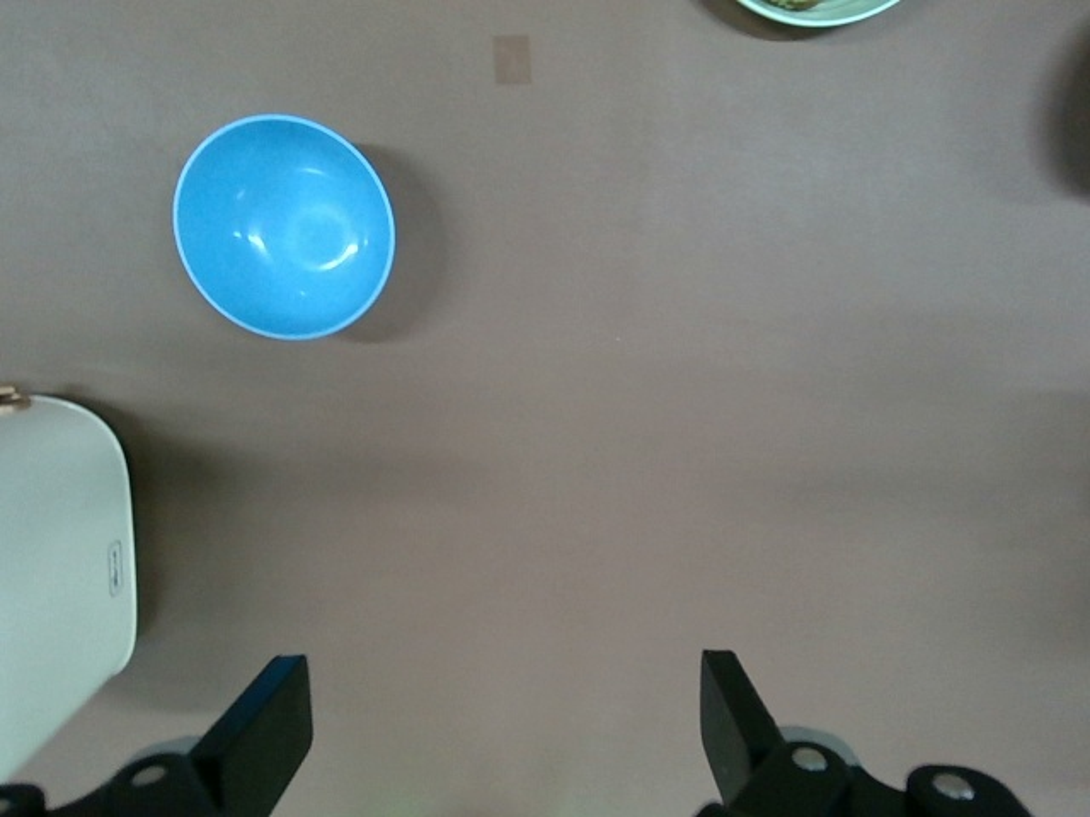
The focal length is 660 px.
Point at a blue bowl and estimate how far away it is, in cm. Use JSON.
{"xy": [281, 208], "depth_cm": 44.2}
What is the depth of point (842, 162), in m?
0.461
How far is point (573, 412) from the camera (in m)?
0.500
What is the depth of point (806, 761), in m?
0.102
